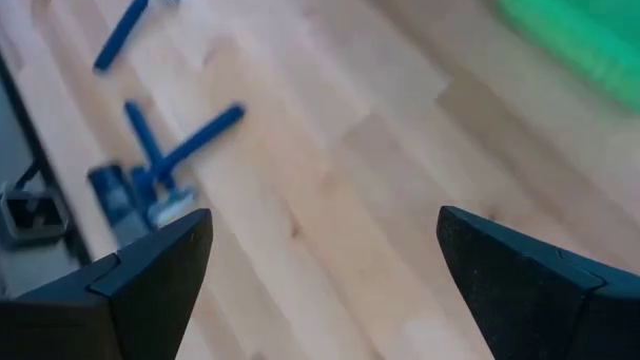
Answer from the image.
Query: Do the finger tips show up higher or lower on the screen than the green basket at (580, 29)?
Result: lower
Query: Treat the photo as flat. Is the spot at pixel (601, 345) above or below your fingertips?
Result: below
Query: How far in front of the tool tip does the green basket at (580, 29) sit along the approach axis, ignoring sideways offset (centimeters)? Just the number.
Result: 5.0
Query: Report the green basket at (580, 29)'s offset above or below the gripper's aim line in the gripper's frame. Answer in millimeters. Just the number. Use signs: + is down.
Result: -60
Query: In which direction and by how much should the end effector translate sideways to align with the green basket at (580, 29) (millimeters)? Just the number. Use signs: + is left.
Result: -101
